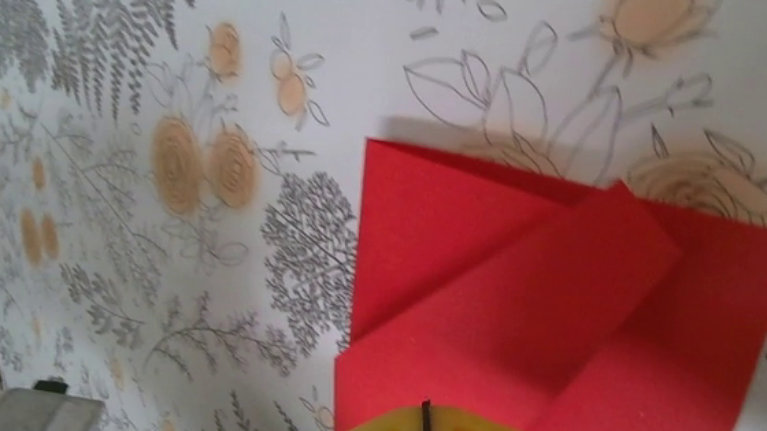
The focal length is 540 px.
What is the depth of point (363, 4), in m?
0.137
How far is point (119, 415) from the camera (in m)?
0.293
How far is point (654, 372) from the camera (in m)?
0.101
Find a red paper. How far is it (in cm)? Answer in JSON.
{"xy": [588, 318], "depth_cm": 10.0}
